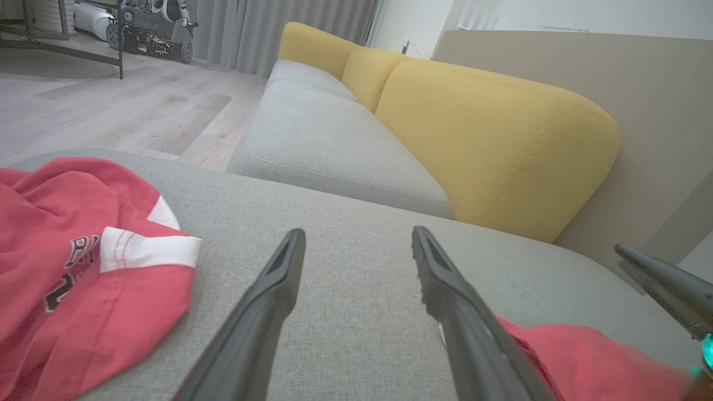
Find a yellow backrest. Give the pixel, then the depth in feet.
(x=490, y=133), 2.3 ft
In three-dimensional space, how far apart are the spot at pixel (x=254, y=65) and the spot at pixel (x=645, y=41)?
11.3 ft
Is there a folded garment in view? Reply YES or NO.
YES
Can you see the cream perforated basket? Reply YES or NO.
NO
